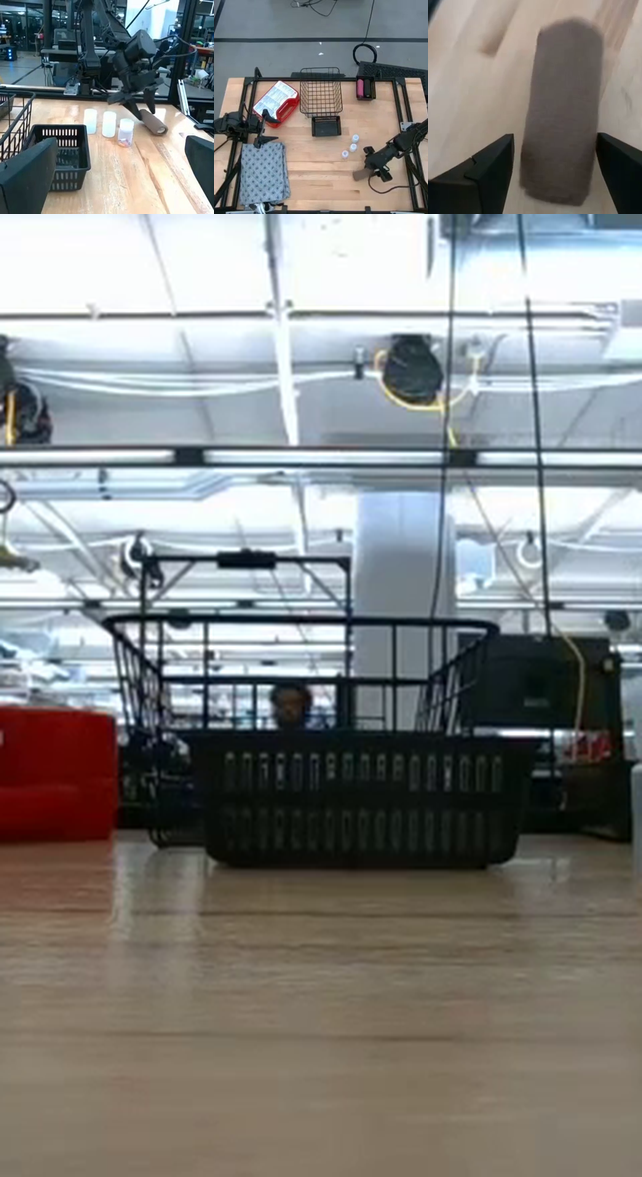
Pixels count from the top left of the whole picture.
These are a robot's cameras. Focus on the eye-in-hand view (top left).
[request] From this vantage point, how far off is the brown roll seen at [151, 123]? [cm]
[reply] 53.5
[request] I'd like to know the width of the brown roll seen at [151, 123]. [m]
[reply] 0.040
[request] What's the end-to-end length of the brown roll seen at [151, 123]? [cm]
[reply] 9.9
